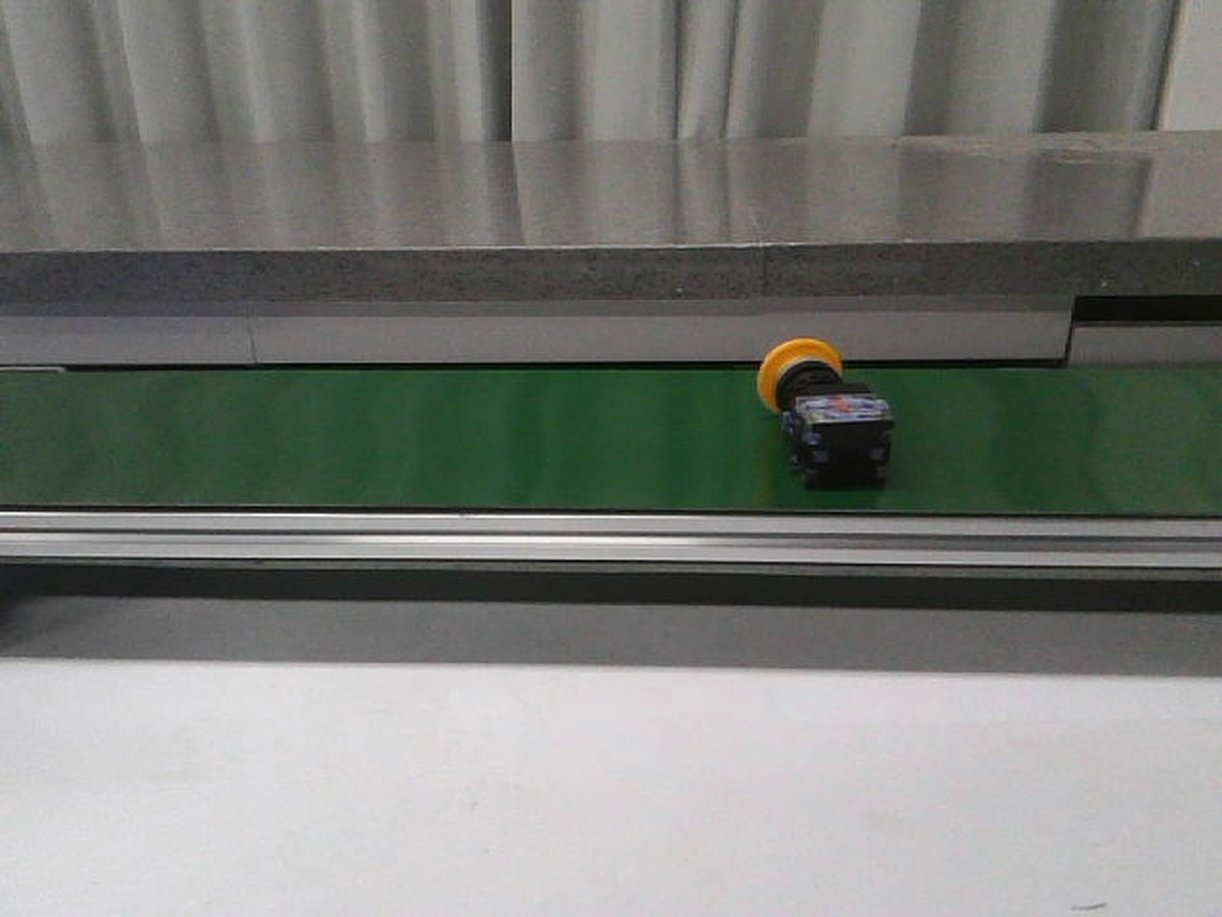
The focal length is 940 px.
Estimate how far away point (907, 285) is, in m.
0.648
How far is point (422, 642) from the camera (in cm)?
39.5
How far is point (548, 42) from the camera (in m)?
1.192
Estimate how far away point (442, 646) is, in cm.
39.2
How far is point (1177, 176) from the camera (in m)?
1.203
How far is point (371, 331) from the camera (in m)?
0.694
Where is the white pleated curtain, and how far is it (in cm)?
(73, 71), 125.0 cm
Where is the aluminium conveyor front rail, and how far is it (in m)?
(312, 539), 0.369 m
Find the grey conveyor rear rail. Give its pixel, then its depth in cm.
(1089, 329), 67.2 cm
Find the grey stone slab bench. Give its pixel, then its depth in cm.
(86, 222), 129.8 cm
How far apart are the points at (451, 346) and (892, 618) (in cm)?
40.7
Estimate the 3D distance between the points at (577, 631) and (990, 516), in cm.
17.2
